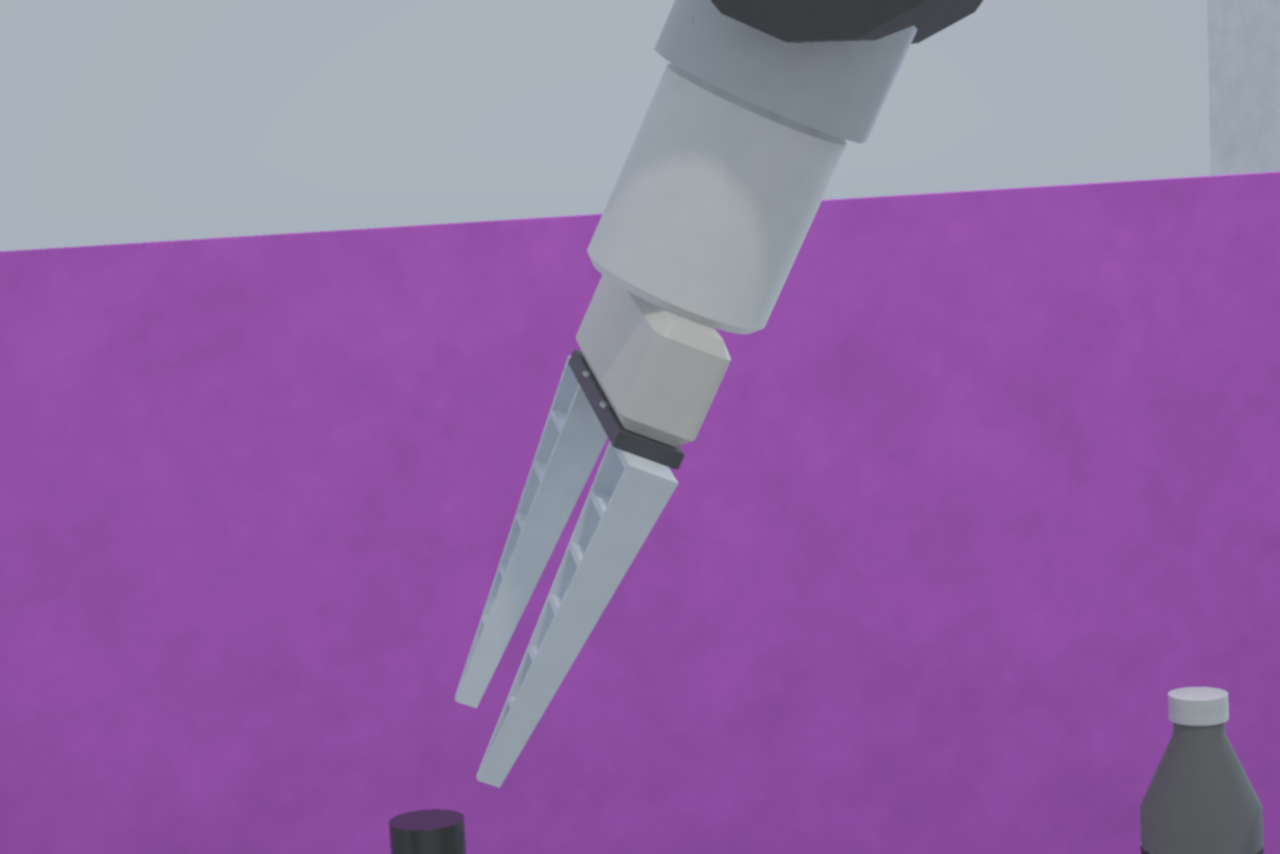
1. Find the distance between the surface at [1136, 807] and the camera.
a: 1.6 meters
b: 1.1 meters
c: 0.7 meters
a
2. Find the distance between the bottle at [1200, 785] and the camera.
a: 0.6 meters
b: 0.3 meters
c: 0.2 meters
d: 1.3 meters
d
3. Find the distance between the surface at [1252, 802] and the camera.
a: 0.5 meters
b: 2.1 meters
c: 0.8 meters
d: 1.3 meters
d
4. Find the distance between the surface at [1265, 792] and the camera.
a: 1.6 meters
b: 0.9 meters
a
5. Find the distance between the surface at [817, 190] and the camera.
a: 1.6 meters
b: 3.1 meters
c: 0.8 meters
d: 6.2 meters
c
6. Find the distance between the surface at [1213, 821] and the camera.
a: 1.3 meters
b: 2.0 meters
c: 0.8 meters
a
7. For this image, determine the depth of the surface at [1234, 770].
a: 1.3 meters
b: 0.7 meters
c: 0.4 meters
a
